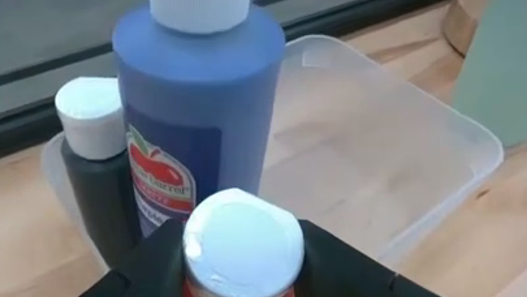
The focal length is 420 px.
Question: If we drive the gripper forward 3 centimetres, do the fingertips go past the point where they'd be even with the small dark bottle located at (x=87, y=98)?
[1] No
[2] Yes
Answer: [1]

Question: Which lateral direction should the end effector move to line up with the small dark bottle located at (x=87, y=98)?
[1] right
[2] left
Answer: [2]

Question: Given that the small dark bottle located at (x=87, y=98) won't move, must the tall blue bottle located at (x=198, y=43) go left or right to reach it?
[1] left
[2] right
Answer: [1]

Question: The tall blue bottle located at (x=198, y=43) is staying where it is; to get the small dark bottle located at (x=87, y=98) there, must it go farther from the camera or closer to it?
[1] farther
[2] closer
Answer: [2]

